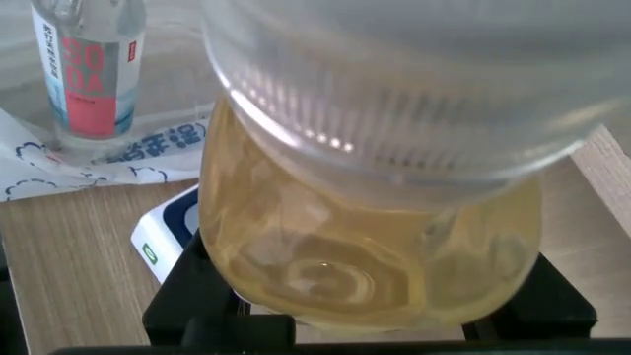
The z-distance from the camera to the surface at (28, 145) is 0.211 m.
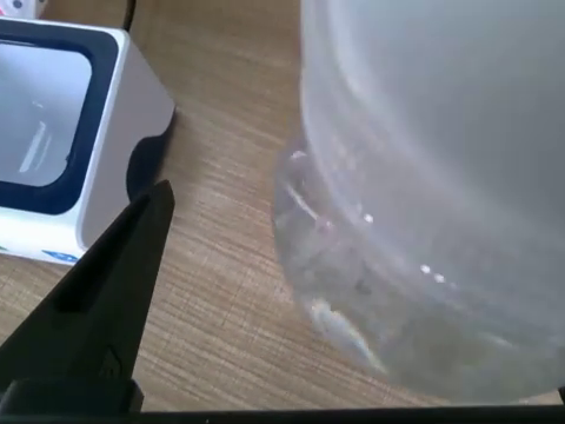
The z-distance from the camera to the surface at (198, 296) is 0.211 m.
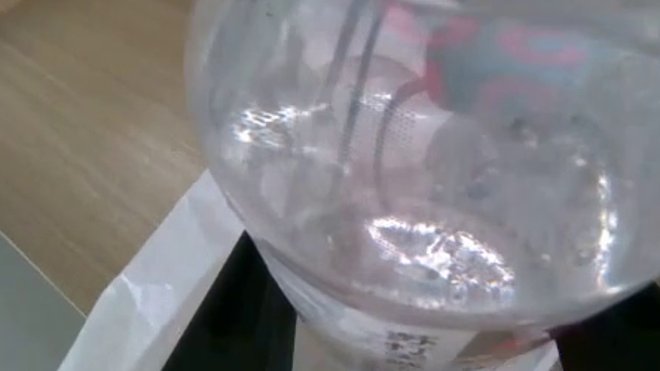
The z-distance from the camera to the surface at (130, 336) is 0.181 m.
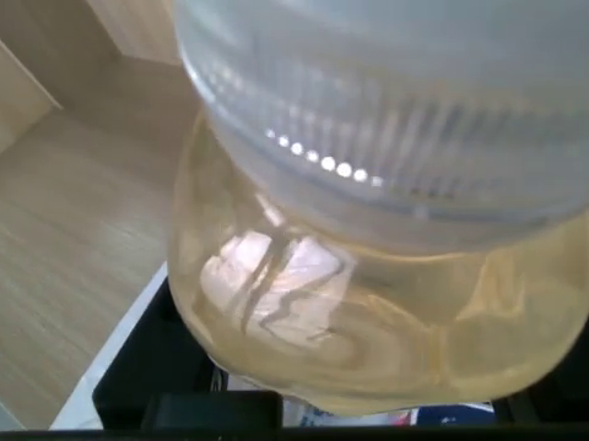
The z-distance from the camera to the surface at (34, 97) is 0.626 m.
